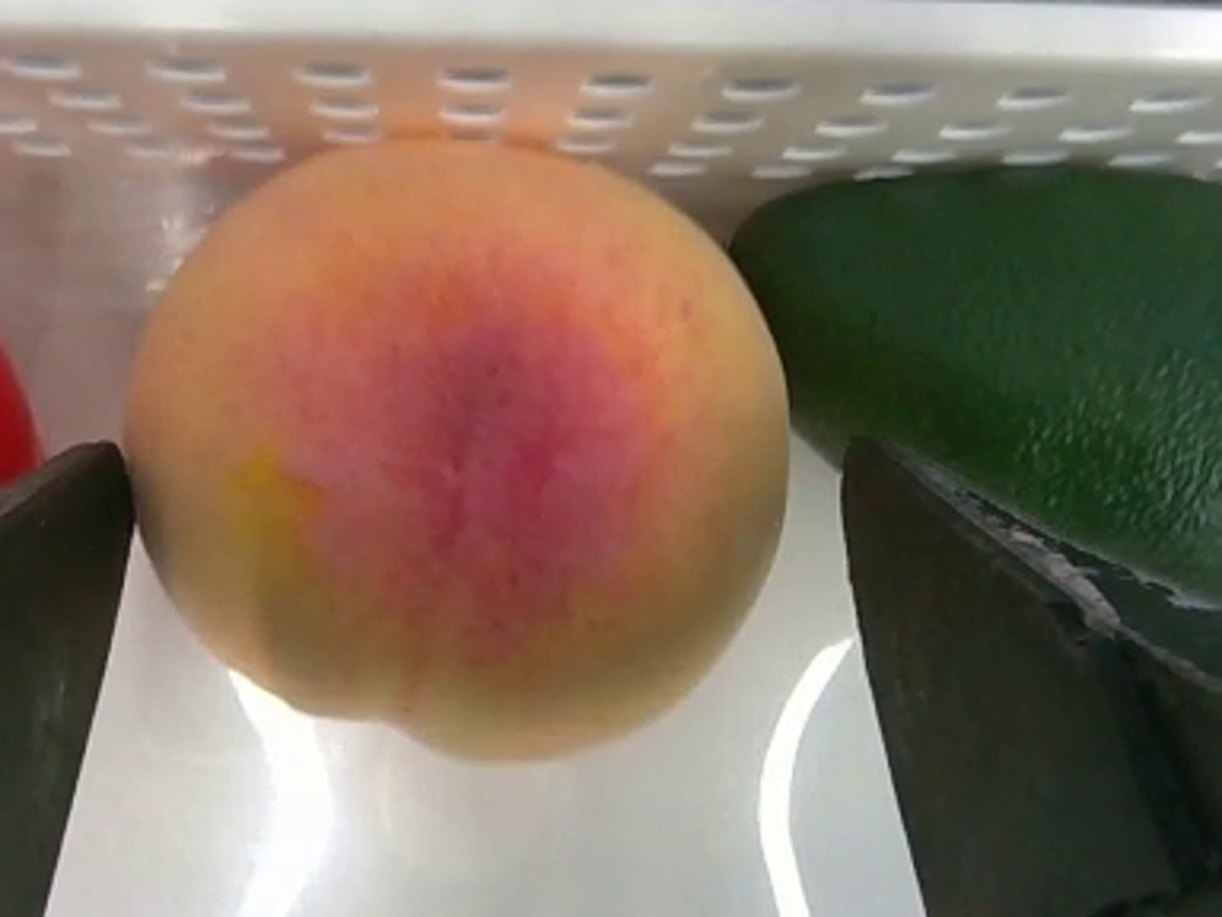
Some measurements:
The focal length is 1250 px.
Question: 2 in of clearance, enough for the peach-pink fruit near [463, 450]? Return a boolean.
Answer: false

